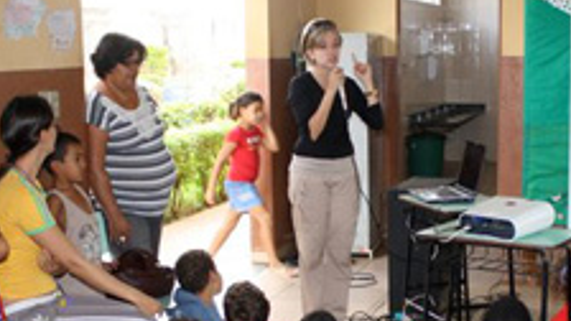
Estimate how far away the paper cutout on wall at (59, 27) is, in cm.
432.8
